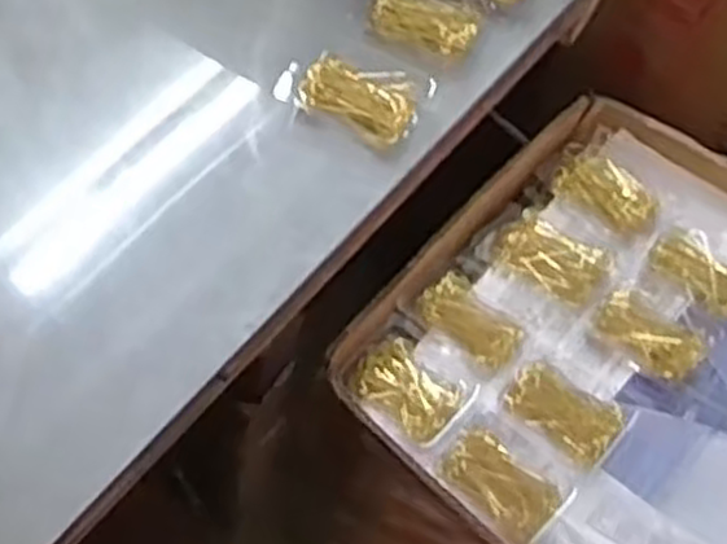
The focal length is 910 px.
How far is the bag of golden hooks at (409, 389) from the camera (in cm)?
61.2
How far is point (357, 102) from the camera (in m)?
0.57
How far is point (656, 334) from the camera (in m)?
0.63
